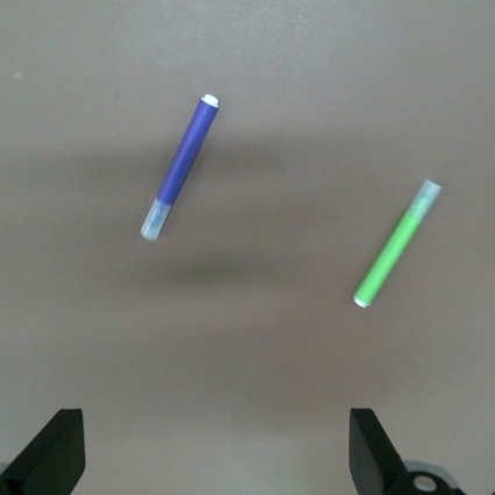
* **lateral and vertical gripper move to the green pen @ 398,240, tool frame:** right 14.8 centimetres, up 4.8 centimetres
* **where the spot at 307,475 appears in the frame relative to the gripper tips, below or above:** below
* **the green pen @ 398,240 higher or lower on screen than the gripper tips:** higher
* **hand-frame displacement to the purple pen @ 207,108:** left 2.0 centimetres, up 15.6 centimetres, forward 20.9 centimetres
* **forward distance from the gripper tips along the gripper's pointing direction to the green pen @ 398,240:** 24.9 centimetres
